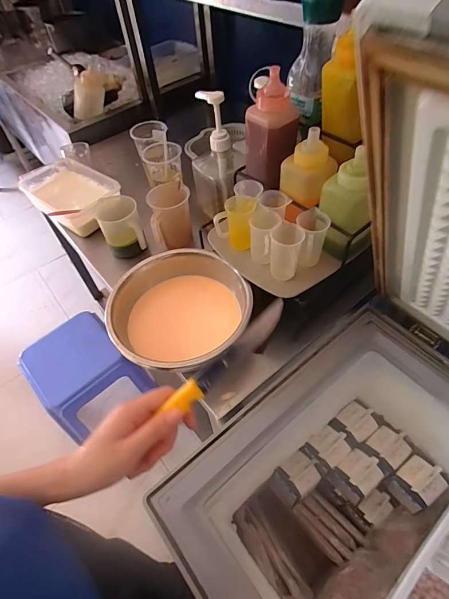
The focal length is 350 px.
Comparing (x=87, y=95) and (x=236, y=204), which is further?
(x=87, y=95)

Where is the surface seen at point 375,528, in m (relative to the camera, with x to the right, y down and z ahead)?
(0.311, 0.472, 0.717)

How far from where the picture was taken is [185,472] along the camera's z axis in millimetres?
536

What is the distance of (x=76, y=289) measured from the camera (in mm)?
1867

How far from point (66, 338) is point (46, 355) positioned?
77 mm

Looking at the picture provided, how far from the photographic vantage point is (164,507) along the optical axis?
0.512 meters

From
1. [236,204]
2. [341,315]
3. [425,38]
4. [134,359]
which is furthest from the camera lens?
[341,315]

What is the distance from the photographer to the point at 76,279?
1873mm

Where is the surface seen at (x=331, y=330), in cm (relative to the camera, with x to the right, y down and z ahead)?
(20.2, 5.9, 65.7)

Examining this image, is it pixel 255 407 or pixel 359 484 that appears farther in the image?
pixel 359 484

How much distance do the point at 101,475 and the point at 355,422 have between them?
0.562 metres

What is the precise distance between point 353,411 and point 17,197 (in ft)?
8.151

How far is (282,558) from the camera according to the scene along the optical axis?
658 mm

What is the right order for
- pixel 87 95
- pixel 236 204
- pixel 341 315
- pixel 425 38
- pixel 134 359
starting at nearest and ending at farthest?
pixel 425 38 → pixel 134 359 → pixel 236 204 → pixel 341 315 → pixel 87 95

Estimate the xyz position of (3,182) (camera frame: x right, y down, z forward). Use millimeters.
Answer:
(-1517, -798, 2383)

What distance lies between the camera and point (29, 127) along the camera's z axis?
1872mm

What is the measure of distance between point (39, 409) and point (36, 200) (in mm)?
969

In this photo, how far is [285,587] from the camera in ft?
1.997

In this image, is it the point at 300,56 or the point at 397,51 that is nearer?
the point at 397,51

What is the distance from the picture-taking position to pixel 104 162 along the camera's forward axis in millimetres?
1080

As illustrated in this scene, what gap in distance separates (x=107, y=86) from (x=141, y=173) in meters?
0.400

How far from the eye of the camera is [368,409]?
72.2 cm

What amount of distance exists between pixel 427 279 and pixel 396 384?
0.264 meters
